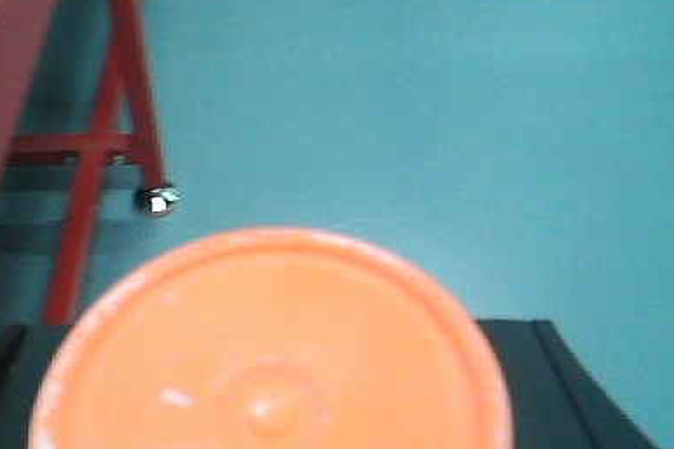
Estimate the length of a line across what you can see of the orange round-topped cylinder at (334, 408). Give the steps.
Physical span ≈ 4.9 cm
Opposite edges: (34, 408), (510, 408)
Span in pixels = 510 - 34 = 476 px
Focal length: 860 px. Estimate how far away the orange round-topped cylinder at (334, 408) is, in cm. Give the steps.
Distance from the camera = focal length · physical span / span in pixels = 860 · 4.9 / 476 = 8.9 cm
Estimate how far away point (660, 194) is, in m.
1.478
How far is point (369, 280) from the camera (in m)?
0.101
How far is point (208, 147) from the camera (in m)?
1.615
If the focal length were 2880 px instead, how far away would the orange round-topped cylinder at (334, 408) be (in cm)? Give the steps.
Distance from the camera = focal length · physical span / span in pixels = 2880 · 4.9 / 476 = 29.6 cm
